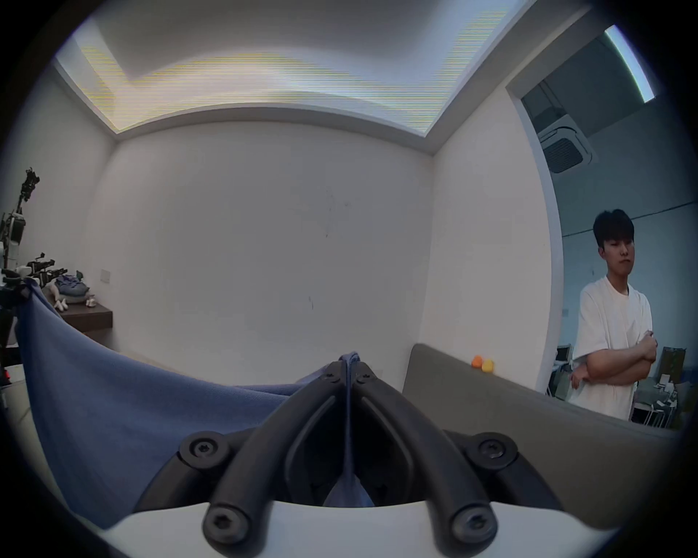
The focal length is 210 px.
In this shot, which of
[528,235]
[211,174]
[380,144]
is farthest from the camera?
[380,144]

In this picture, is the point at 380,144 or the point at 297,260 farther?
the point at 380,144

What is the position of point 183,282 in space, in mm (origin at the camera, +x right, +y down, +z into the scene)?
(-1002, 15, 993)

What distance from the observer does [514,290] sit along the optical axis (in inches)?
22.25

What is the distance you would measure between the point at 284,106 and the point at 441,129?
1.057 m

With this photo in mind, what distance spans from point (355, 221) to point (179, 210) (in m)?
1.169

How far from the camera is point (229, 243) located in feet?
3.471

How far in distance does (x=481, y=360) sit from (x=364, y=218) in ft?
3.150

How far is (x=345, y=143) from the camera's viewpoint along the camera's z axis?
4.000ft

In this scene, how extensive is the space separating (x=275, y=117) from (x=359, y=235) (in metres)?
1.087

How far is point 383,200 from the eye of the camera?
48.01 inches

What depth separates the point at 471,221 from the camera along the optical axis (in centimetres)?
86.0

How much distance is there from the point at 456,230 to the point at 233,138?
157.4cm

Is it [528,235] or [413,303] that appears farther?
[413,303]

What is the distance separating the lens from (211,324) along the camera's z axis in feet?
3.308

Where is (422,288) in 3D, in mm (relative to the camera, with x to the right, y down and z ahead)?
(448, 55, 1210)

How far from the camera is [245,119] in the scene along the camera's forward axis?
1118 millimetres

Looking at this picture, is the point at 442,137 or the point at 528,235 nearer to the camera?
the point at 528,235

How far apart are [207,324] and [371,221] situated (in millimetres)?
1147

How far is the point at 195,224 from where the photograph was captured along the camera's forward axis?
1.025 metres

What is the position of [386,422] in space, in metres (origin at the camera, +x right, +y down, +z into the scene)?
(0.014, 0.052, 0.063)

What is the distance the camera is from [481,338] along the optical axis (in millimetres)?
684

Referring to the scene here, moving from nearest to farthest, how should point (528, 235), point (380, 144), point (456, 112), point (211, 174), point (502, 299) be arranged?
point (528, 235) → point (502, 299) → point (456, 112) → point (211, 174) → point (380, 144)
